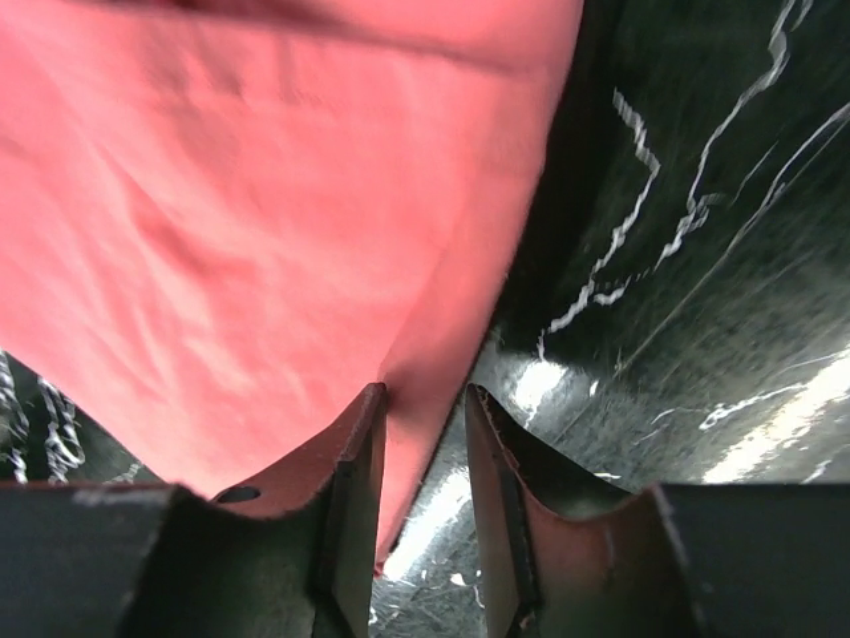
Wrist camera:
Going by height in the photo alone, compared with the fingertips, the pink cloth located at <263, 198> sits higher.
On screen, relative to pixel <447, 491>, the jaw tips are higher.
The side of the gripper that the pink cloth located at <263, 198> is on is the left.
